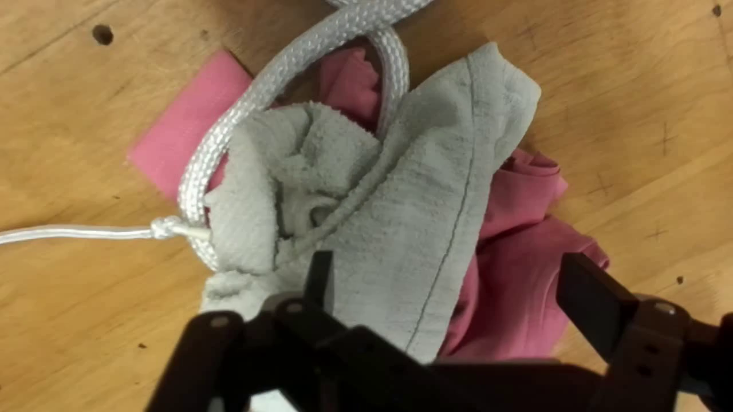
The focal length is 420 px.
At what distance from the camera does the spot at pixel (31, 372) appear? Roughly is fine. 261 mm
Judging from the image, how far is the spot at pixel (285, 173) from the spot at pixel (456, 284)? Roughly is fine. 92 mm
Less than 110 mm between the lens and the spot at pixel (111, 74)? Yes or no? No
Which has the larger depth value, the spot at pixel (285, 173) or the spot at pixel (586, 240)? The spot at pixel (586, 240)
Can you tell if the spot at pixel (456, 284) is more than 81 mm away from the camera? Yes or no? Yes
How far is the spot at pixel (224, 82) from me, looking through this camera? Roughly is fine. 219 mm
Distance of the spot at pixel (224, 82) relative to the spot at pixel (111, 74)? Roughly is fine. 56 mm
